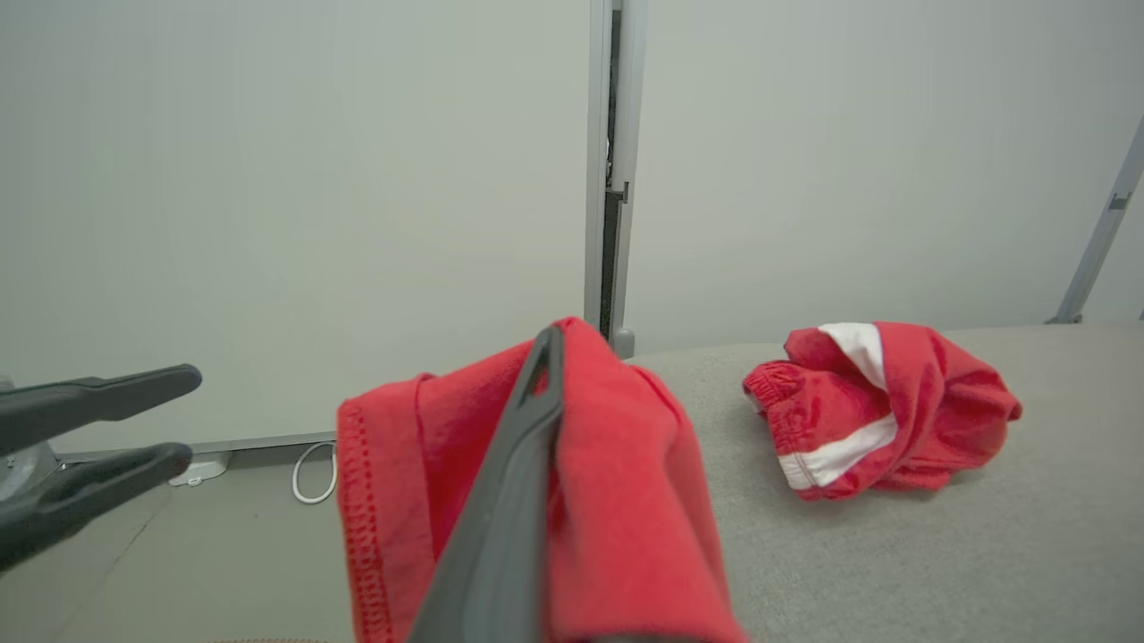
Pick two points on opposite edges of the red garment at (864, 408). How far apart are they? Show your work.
Actual size ≈ 15.5 cm
Edge pixels: (765, 417), (1012, 395)
Size in the image = √((1012 − 765)² + (417 − 395)²) = 248 px
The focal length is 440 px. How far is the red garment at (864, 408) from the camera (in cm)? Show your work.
Depth = focal length × actual size ÷ size in the image = 440 × 15.5 ÷ 248 = 27.5 cm
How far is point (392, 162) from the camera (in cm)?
62.0
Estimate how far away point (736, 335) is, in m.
0.844
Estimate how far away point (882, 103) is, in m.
0.691
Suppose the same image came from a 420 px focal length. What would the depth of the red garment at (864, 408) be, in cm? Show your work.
Depth = focal length × actual size ÷ size in the image = 420 × 15.5 ÷ 248 = 26.2 cm
